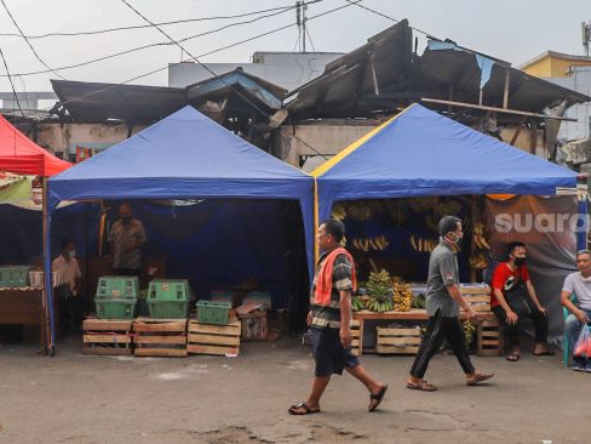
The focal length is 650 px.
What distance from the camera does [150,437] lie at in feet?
17.6

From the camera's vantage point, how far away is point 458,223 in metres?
6.56

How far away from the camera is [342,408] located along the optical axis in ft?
20.2

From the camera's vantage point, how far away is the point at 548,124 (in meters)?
14.1

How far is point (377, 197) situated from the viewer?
329 inches

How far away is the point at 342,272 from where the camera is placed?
18.4ft

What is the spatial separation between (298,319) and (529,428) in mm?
5056

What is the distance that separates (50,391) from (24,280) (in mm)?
2374

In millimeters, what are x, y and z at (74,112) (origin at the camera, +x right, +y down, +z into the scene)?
(-4586, -2274, 13512)

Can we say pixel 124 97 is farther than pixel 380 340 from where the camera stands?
Yes

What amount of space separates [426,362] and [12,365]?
4941 mm

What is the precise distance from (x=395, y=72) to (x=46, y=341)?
28.9ft

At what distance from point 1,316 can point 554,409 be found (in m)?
7.03

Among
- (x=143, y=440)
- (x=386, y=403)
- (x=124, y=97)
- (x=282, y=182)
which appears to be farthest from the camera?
(x=124, y=97)

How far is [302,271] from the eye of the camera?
1088 cm

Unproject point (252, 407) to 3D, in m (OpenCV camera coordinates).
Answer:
(-0.41, 1.78, 6.26)

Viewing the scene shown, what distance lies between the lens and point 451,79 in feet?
45.3

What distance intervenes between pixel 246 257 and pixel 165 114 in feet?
13.0

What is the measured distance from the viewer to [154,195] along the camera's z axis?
27.2 feet

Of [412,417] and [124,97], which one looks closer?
[412,417]

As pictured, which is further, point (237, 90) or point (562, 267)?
point (237, 90)

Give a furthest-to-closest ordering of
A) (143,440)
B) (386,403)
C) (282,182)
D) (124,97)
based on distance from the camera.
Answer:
(124,97), (282,182), (386,403), (143,440)

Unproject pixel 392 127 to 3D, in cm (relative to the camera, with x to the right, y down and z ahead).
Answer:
(142, -136, 945)
